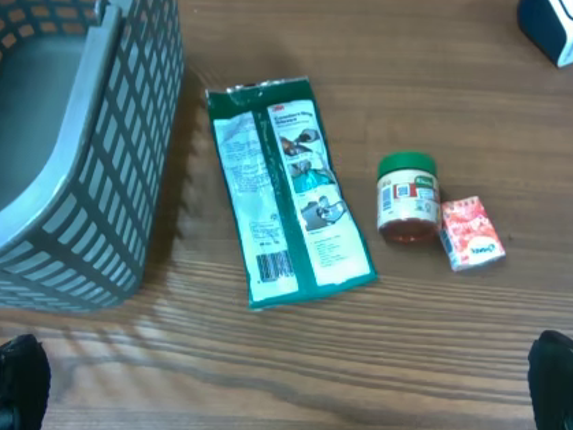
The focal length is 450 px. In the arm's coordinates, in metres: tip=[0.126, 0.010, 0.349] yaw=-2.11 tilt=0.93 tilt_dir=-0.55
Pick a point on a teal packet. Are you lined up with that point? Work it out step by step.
Teal packet: pixel (302, 243)
Going straight down, the gripper lands at: (287, 412)
Offset right in the picture ≈ 0.012 m
Offset up in the picture ≈ 0.168 m
Picture right, in the arm's axes = (cos(yaw), sin(yaw)) = (cos(-2.11), sin(-2.11)) = (-0.513, -0.858)
Picture up, in the arm's axes = (-sin(yaw), cos(yaw)) = (0.858, -0.513)
Move = offset right × picture right + offset up × picture up = 0.012 × (-0.513, -0.858) + 0.168 × (0.858, -0.513) = (0.138, -0.096) m
New position = tip + move = (0.126, 0.010) + (0.138, -0.096) = (0.264, -0.086) m
Length of the move = √(0.138² + (-0.096)²) = 0.168 m
Lined up (within 0.02 m)? 0.168 ≥ 0.02, so no
